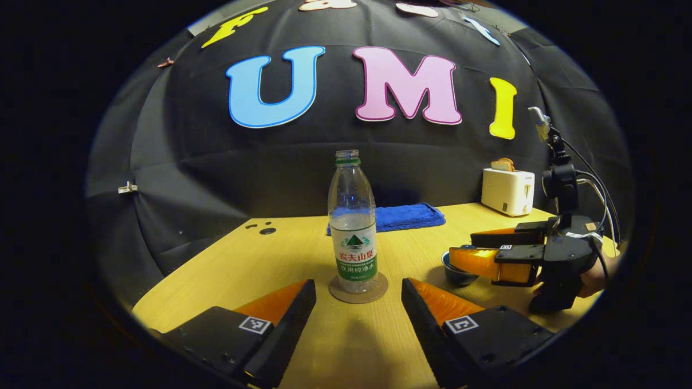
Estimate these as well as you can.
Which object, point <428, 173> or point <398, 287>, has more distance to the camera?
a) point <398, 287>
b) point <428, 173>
b) point <428, 173>
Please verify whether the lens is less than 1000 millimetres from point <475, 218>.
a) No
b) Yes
b) Yes
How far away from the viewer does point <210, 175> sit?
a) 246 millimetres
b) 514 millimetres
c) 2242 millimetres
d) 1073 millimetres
b) 514 millimetres
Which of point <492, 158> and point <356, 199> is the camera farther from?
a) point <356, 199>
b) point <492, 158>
b) point <492, 158>
